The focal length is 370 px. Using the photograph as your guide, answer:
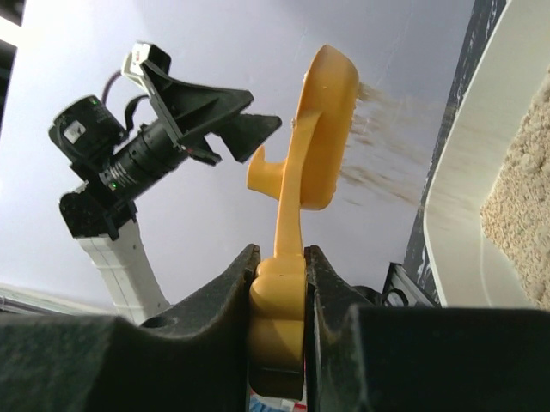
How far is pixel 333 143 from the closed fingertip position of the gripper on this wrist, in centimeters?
8.2

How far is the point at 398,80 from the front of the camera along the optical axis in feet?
2.565

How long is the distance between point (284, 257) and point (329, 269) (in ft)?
0.050

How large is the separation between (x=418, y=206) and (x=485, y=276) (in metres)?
0.422

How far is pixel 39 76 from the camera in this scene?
33.95 inches

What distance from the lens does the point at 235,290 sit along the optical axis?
9.7 cm

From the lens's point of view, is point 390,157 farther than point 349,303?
Yes

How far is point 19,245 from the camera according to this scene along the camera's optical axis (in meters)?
0.899

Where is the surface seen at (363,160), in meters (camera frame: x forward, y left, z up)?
(0.802, -0.195, 0.098)

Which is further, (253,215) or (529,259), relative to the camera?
(253,215)

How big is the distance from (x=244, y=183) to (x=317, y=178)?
633mm

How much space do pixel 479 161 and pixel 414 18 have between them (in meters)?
0.509

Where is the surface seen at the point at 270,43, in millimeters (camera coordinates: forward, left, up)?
(804, 9, 350)

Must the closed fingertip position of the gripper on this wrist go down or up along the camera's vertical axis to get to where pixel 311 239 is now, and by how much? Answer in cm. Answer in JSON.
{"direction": "down", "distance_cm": 5.7}

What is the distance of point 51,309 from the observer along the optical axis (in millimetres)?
864

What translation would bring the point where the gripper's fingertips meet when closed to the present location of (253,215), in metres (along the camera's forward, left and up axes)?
(0.687, 0.050, -0.003)

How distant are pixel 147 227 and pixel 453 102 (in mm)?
698

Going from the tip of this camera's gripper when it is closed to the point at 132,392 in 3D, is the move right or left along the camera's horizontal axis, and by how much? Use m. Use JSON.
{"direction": "left", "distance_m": 0.019}

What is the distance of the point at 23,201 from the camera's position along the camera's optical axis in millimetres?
889

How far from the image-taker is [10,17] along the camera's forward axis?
2.266 meters

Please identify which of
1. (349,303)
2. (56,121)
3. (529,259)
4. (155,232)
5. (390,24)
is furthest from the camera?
(155,232)

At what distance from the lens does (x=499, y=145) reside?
389 millimetres

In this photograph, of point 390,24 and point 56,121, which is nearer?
point 56,121

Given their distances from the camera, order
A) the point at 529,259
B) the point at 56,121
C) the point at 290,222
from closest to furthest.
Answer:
the point at 290,222
the point at 529,259
the point at 56,121

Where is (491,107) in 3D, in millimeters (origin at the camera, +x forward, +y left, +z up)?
(379, -231, 105)

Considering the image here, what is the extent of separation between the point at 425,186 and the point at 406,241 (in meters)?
0.139

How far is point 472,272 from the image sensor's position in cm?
34.3
